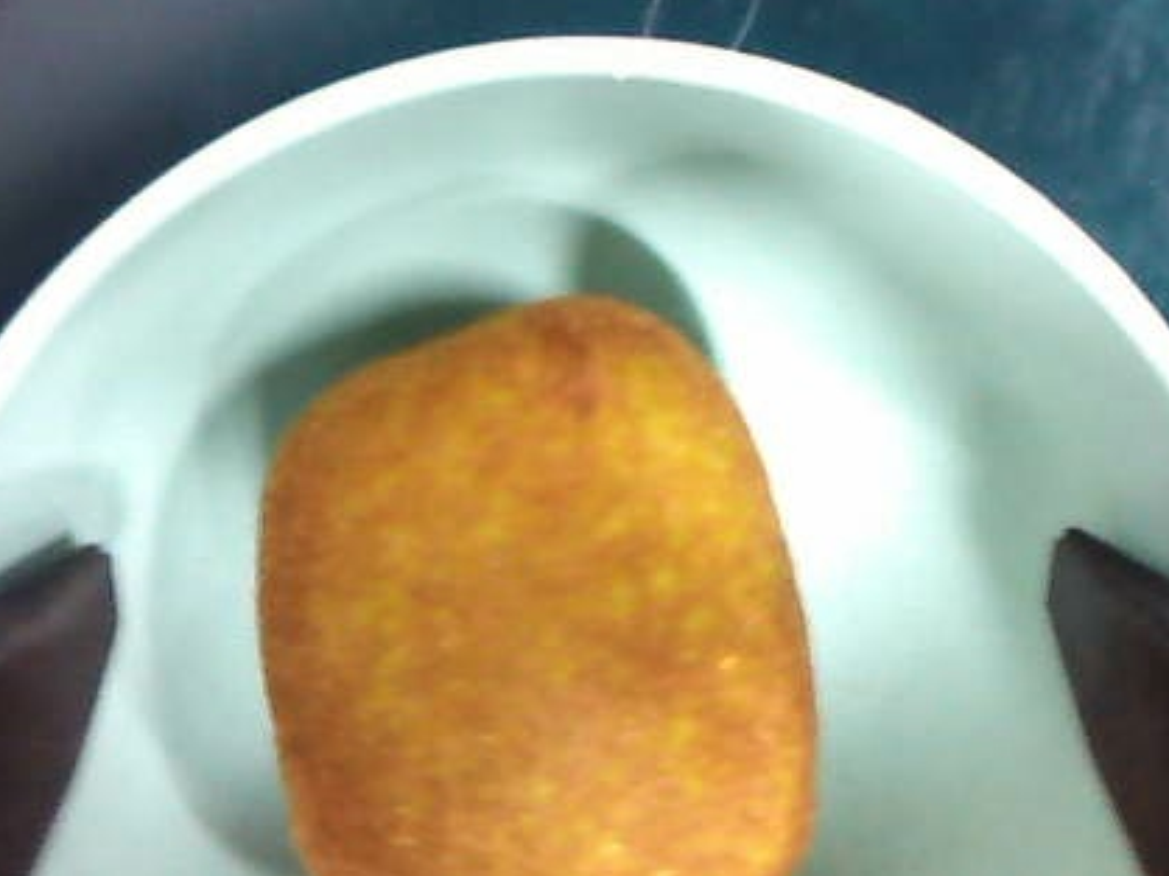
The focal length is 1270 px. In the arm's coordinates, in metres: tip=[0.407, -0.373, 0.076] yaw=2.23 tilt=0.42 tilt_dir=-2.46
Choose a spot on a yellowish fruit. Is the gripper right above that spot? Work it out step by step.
Yellowish fruit: at (535, 617)
Spot straight below the gripper: (599, 572)
Offset right in the picture ≈ -0.006 m
Offset up in the picture ≈ -0.003 m
Picture right, in the arm's axes = (cos(yaw), sin(yaw)) = (cos(2.23), sin(2.23)) = (-0.612, 0.790)
Picture up, in the arm's axes = (-sin(yaw), cos(yaw)) = (-0.790, -0.612)
Move = offset right * picture right + offset up * picture up = -0.006 * (-0.612, 0.790) + (-0.003) * (-0.790, -0.612) = (0.006, -0.003) m
New position = tip + move = (0.407, -0.373) + (0.006, -0.003) = (0.413, -0.376) m
Distance to move = sqrt(0.006^2 + (-0.003)^2) = 0.007 m
Lined up (within 0.02 m)? 0.007 < 0.02, so yes
